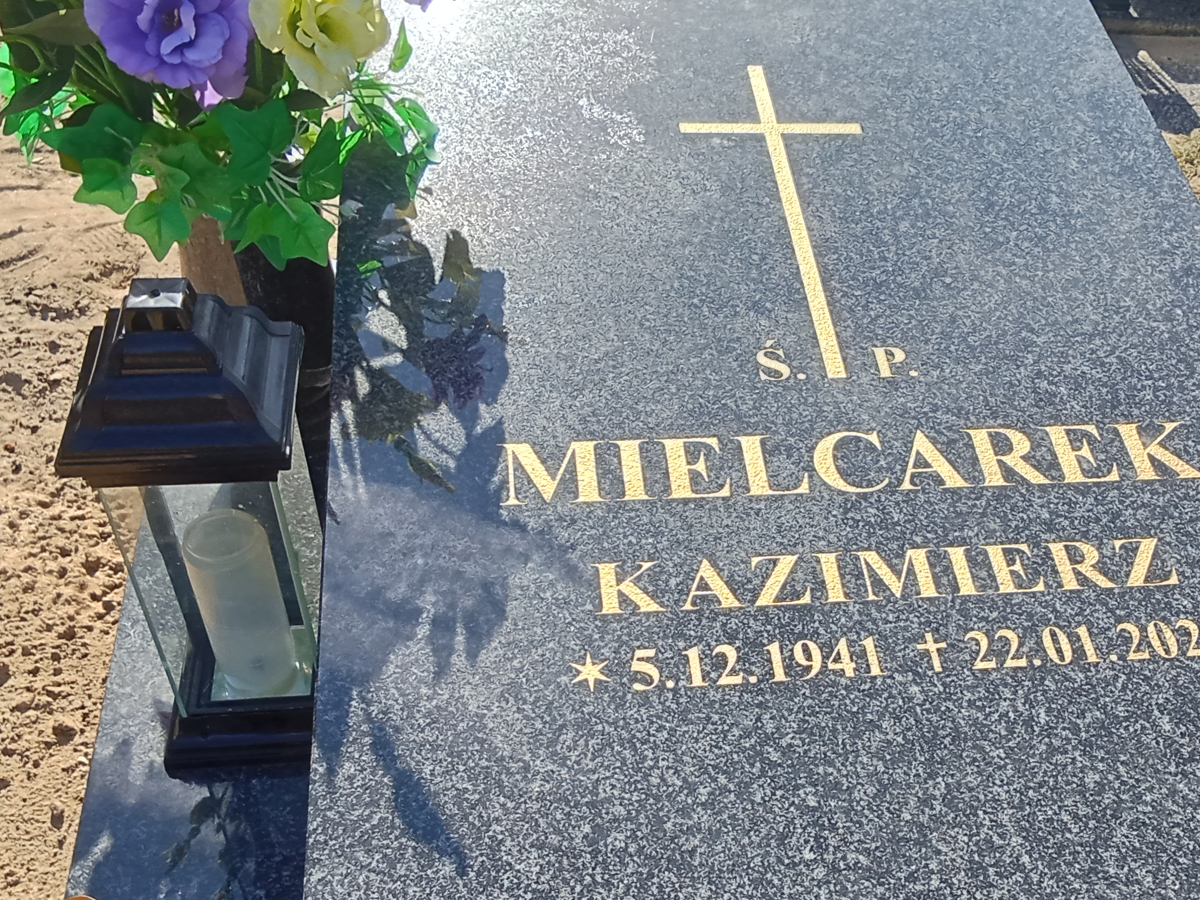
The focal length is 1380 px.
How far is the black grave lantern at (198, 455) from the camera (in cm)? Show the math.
Edges: (167, 278), (213, 767)
True size: about 32.6 cm
Size in the image = sqrt((213 - 167)^2 + (767 - 278)^2) = 491 px
Distance from the camera = focal length * true size / size in the image = 1380 * 32.6 / 491 = 91.6 cm
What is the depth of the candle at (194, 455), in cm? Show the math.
Edges: (169, 278), (212, 767)
True size: about 32.6 cm
Size in the image = sqrt((212 - 169)^2 + (767 - 278)^2) = 491 px
Distance from the camera = focal length * true size / size in the image = 1380 * 32.6 / 491 = 91.6 cm
